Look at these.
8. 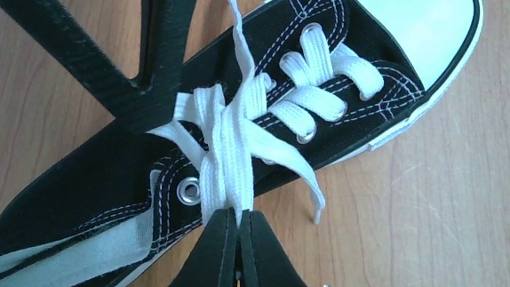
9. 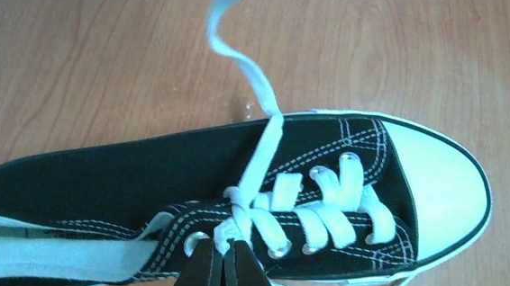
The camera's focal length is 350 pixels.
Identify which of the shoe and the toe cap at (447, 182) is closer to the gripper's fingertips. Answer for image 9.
shoe
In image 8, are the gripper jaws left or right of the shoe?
left
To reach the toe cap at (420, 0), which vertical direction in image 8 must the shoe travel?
up
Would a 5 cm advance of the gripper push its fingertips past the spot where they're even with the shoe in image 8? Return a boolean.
false
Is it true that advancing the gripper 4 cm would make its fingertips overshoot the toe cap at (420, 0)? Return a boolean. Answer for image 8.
false
